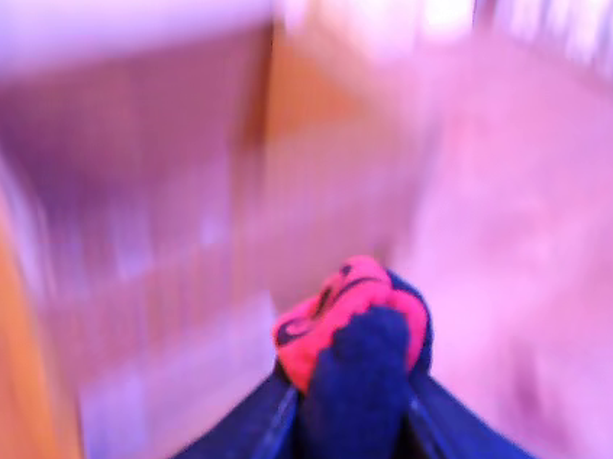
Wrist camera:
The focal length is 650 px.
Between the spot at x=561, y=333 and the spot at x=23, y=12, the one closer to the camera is the spot at x=561, y=333.
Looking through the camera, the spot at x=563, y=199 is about 51 cm away.
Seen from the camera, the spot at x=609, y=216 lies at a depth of 50 cm.
